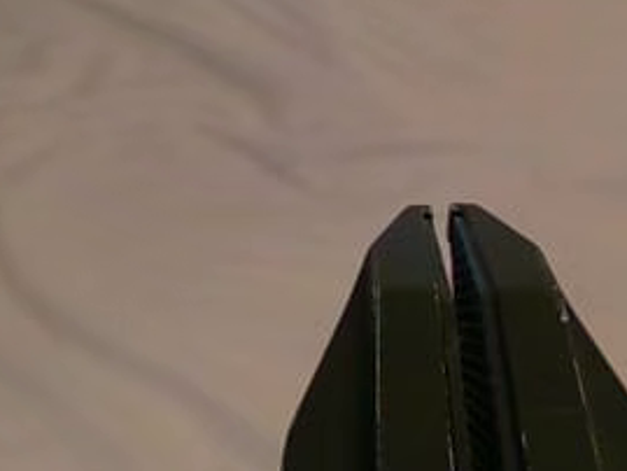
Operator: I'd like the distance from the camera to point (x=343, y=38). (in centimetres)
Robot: It's about 66.9 cm away.
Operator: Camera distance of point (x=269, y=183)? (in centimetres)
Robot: About 53.1 cm from the camera.
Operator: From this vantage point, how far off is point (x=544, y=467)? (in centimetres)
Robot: The depth is 7.1 cm.
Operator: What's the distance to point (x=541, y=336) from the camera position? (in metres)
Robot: About 0.082 m from the camera.
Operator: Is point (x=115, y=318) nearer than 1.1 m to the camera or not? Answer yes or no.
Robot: yes
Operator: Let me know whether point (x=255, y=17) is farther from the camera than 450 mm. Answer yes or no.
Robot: yes
